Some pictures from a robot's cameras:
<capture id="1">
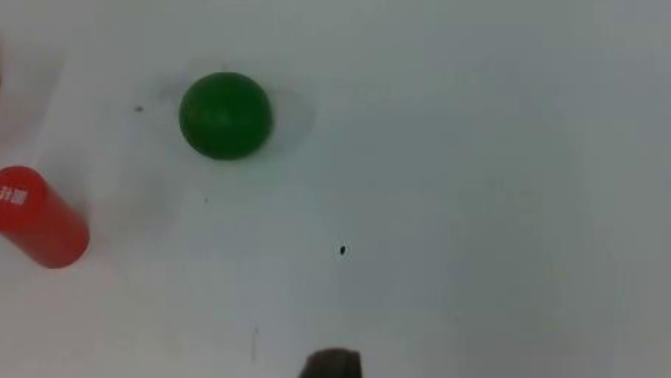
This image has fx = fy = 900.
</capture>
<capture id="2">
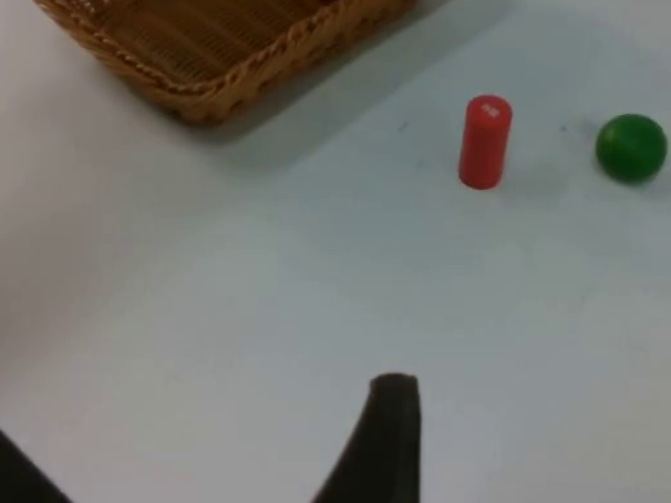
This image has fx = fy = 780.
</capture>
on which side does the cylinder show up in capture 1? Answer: Left.
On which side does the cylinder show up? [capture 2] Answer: Right.
